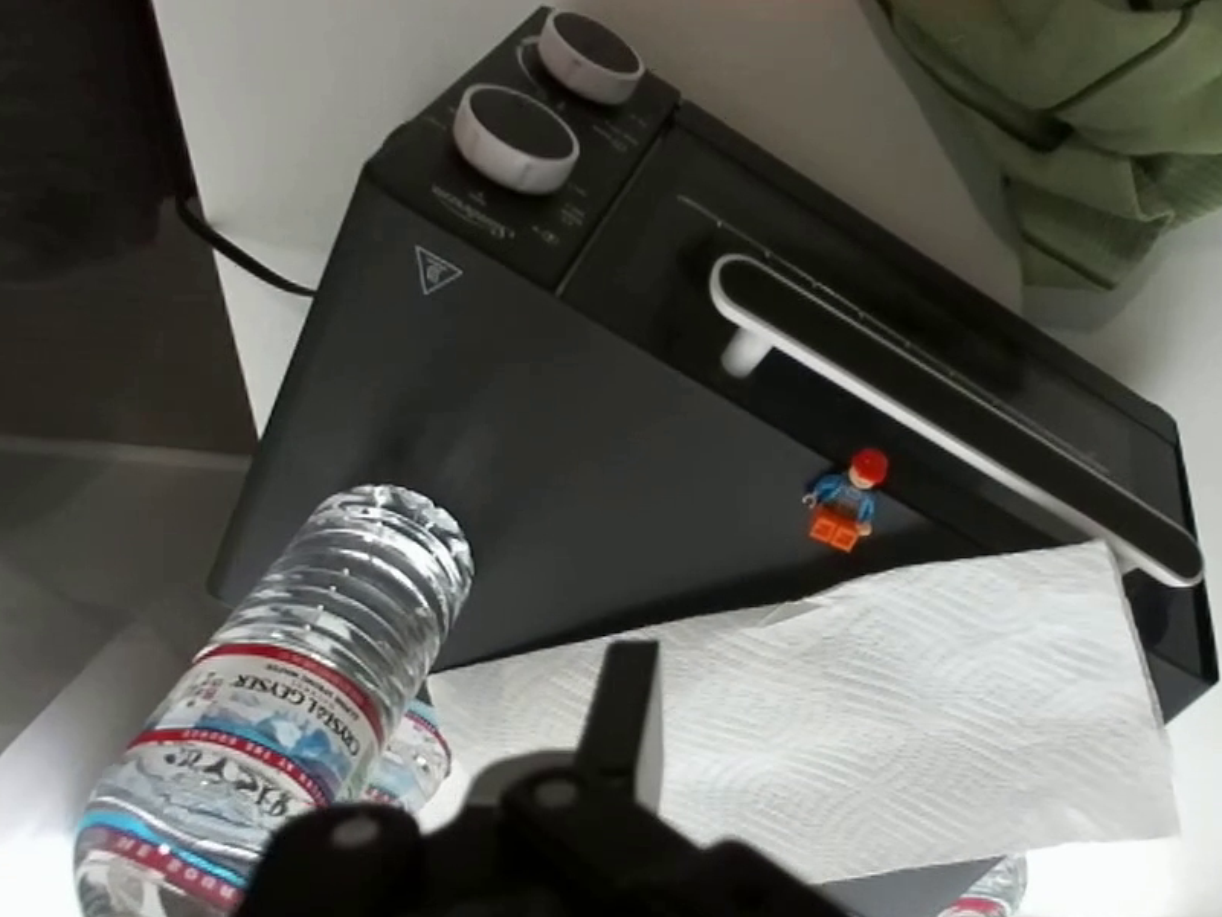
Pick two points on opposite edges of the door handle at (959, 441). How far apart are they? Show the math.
Real span: about 19.6 cm
Opposite edges: (711, 298), (1199, 579)
Span in the image = sqrt((1199 - 711)^2 + (579 - 298)^2) = 563 px
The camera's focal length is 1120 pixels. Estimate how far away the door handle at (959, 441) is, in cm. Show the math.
Depth = focal length * real span / span in the image = 1120 * 19.6 / 563 = 39.0 cm
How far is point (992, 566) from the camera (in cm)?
38.3
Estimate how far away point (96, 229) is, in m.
0.999
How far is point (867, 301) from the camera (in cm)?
46.9
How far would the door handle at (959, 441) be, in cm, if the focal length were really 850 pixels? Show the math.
Depth = focal length * real span / span in the image = 850 * 19.6 / 563 = 29.6 cm
